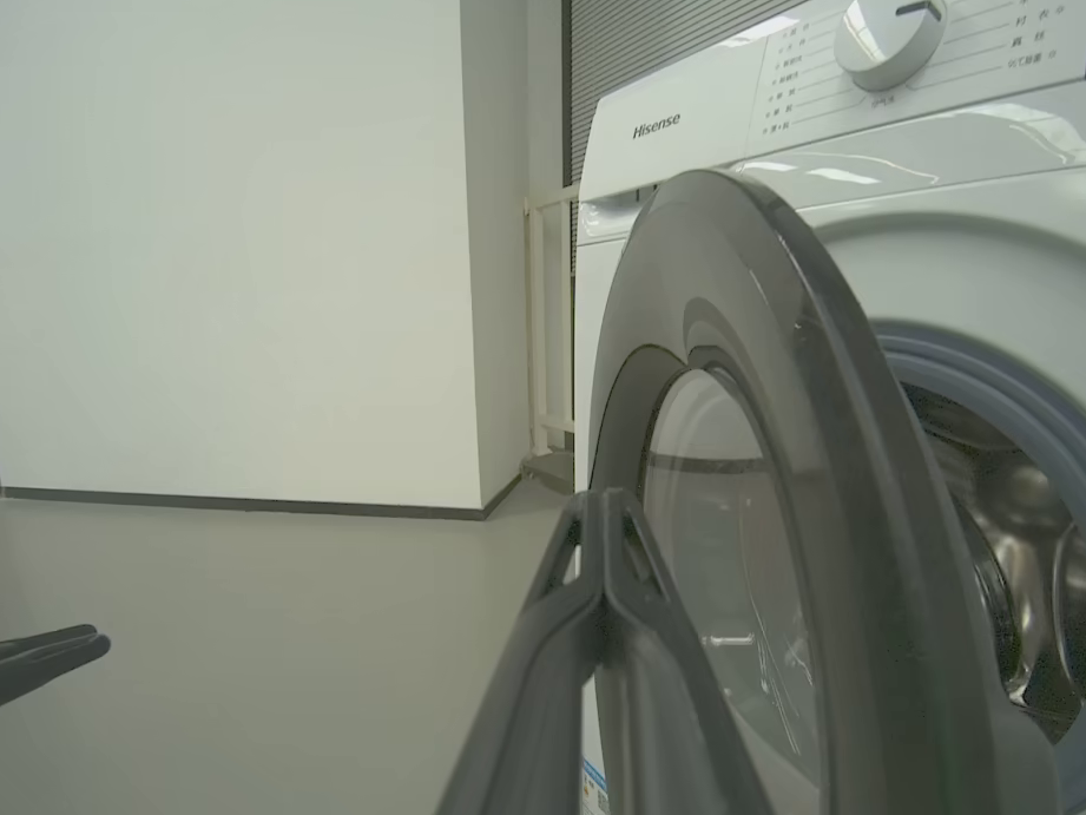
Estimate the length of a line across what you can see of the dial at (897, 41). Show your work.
Physical size ≈ 5.2 cm
Edge pixels: (835, 41), (940, 41)
Apparent size = 940 − 835 = 105 px
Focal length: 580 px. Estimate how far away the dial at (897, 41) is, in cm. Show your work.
Depth = focal length × physical size ÷ apparent size = 580 × 5.2 ÷ 105 = 28.7 cm
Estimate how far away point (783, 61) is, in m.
0.35
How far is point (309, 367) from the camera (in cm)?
158.8
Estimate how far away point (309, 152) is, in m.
1.51
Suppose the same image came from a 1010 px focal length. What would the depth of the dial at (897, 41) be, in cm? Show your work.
Depth = focal length × physical size ÷ apparent size = 1010 × 5.2 ÷ 105 = 50.0 cm
